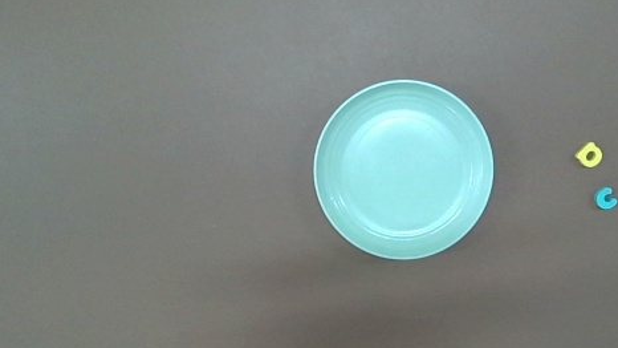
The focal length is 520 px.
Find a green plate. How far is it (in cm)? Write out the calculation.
Position in the image: (402, 169)
Endpoints: (313, 170), (494, 170)
Size in pixels = 494 - 313 = 181 px
True size ~ 19.8 cm
Depth = focal length * true size / size in pixels = 520 * 19.8 / 181 = 56.9 cm
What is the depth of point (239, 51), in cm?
56.2
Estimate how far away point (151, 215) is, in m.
0.598
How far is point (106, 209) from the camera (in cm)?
59.6
